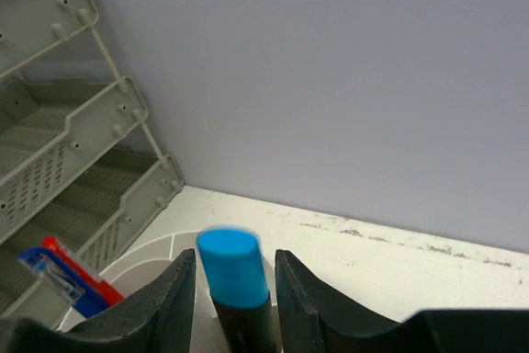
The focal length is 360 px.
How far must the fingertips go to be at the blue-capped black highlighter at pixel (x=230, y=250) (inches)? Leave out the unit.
0.5

